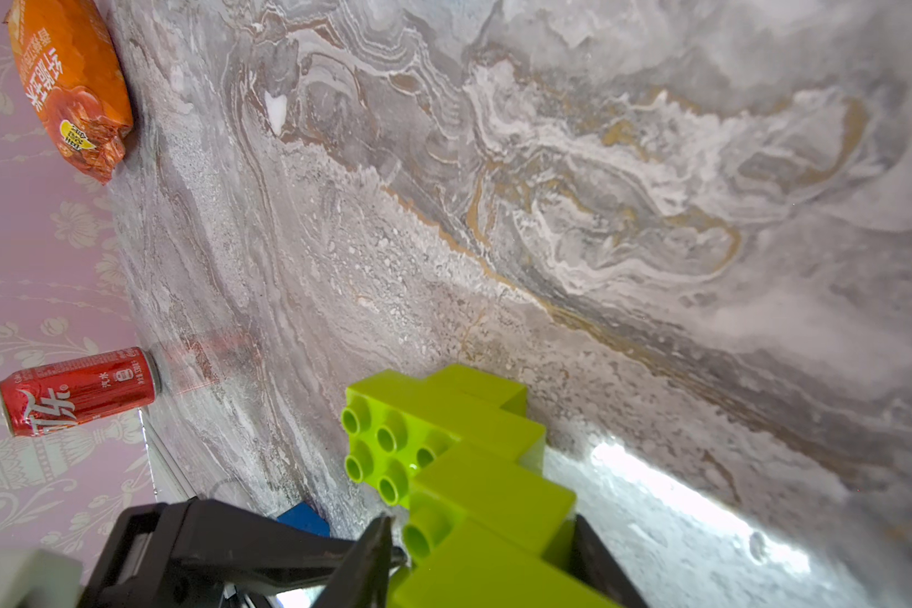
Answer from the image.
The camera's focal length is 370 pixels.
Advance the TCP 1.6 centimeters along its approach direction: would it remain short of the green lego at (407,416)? Yep
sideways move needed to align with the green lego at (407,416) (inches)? 0.8 inches to the left
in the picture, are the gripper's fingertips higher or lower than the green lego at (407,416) Lower
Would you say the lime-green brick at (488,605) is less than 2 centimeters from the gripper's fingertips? Nope
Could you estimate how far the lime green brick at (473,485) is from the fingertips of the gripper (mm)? 19 millimeters
